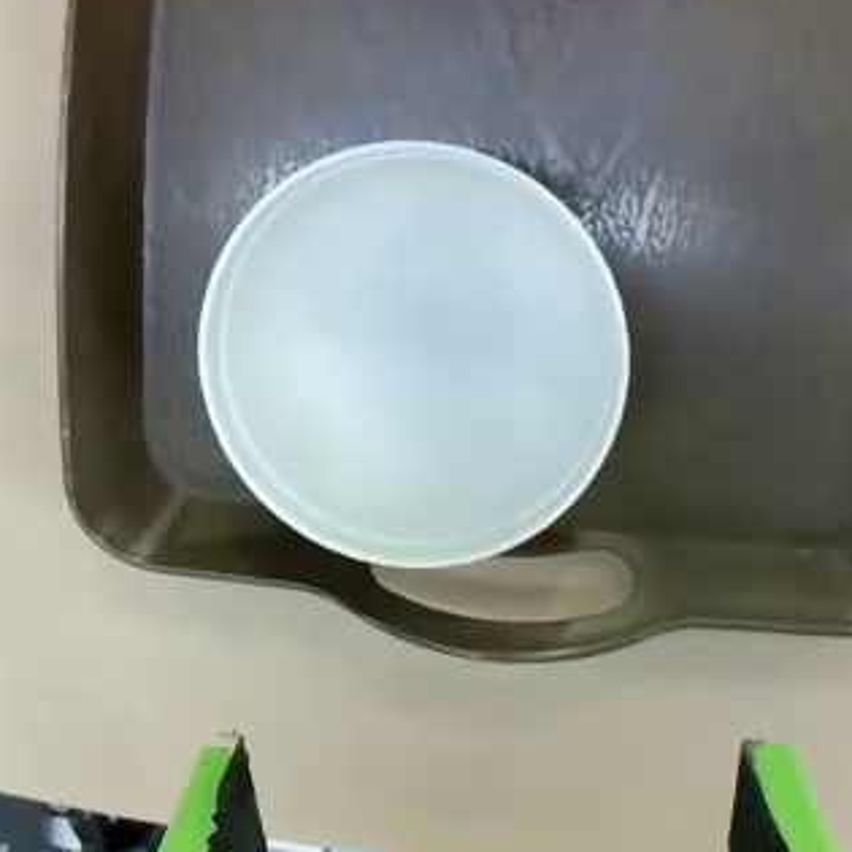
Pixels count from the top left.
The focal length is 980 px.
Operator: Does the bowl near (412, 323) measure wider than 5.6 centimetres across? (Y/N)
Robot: Y
